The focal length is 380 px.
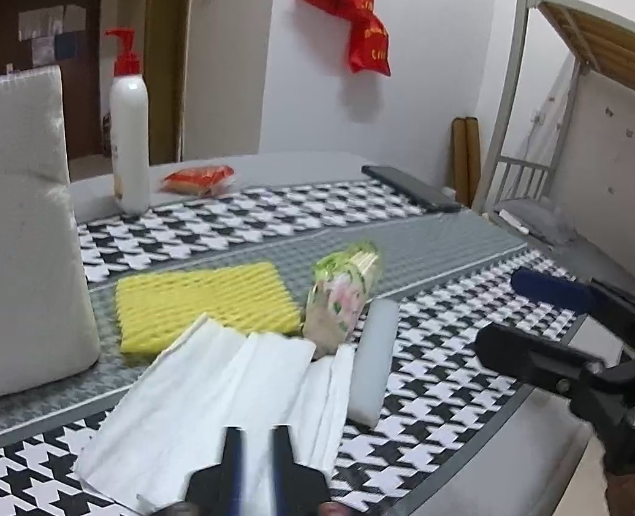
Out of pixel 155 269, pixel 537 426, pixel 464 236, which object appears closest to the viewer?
pixel 537 426

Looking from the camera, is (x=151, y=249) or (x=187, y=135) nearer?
(x=151, y=249)

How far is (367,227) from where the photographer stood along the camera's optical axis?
0.413 meters

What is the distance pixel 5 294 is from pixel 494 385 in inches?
11.53

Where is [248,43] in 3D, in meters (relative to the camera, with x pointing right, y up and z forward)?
(-0.235, 0.900, 1.359)

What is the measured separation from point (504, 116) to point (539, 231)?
19.95 inches

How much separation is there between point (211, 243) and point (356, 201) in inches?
8.69

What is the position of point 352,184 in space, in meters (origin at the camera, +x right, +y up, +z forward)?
(0.052, 0.109, 0.548)

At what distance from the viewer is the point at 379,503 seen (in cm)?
14.4

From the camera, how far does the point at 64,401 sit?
0.509 feet

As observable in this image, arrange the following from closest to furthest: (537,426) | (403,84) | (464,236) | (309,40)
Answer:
1. (537,426)
2. (464,236)
3. (309,40)
4. (403,84)

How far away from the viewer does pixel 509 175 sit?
5.530 ft

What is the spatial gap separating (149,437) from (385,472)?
115mm

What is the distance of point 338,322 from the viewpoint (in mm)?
211

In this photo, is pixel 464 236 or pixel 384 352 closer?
pixel 384 352

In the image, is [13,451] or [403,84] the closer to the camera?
[13,451]

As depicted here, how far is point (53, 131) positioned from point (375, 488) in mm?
212

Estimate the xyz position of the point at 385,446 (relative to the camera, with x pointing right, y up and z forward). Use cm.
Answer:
(3.8, -9.4, 17.4)

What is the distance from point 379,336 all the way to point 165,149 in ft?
9.338

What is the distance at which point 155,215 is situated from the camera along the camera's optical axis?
1.192ft

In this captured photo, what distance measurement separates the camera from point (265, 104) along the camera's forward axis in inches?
54.53

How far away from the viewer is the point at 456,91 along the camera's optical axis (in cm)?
205.9

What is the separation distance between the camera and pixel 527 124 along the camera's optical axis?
2.017 metres
